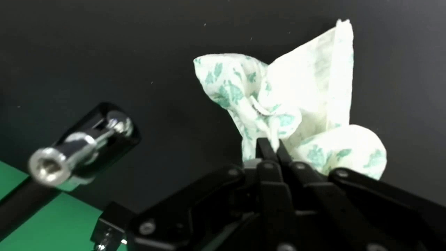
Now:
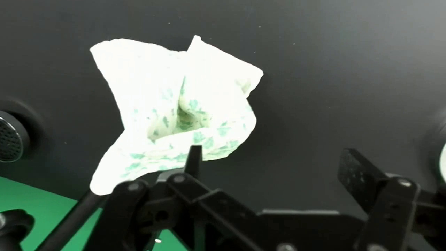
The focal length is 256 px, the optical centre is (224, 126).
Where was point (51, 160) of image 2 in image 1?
[0, 124]
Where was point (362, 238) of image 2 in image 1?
on the gripper
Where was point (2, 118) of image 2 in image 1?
out of view
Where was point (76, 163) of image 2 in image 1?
[31, 134]
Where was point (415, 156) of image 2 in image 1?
out of view
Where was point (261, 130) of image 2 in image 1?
hidden
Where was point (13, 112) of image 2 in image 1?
out of view
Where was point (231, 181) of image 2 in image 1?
hidden
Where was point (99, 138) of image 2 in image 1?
[62, 110]
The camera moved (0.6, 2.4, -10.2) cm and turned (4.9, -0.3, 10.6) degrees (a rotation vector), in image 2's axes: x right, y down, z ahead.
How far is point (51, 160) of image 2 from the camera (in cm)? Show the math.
In image 1: (0, 124)
Lens distortion: small
Without the rotation = (0, 124) rotated by (-4.9, 0.3, -10.6) degrees = (6, 187)
Shift in x = 6 − 51 = -45 px
Pixels from centre = 6 − 224 = -218 px
Depth = (focal length × move right − pixels from centre × move ahead) / shift = (256 × 0.6 − (-218) × (-10.2)) / (-45) = (153.6 − 2223.6) / (-45) = -2070 / (-45) = 46.0 cm
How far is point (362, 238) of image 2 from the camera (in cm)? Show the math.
In image 1: it moves with the camera, so can't triangulate
Depth ≈ 7.3 cm
